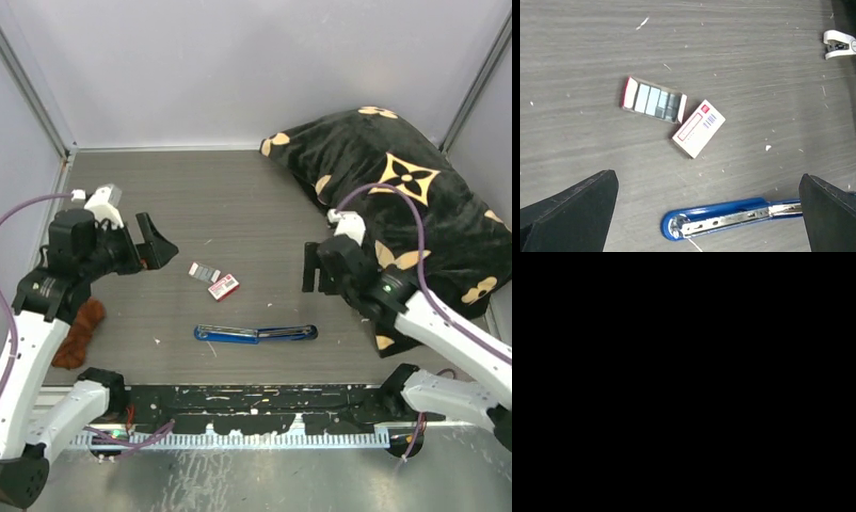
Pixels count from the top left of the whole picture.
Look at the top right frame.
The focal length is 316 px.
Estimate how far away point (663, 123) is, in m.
0.393
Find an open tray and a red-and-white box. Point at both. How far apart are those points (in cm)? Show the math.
Open tray: at (629, 92), depth ≈ 36.4 cm
Red-and-white box: at (697, 128), depth ≈ 39.5 cm
Gap across the image ≈ 8.8 cm
Depth gap = 39.5 - 36.4 = 3.1 cm
Distance = √(gap across the image² + depth gap²) = √(8.8² + 3.1²) = 9.3 cm
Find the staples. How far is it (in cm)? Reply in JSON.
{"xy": [654, 101], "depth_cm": 38.2}
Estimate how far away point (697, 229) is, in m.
0.377
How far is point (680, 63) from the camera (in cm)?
40.7
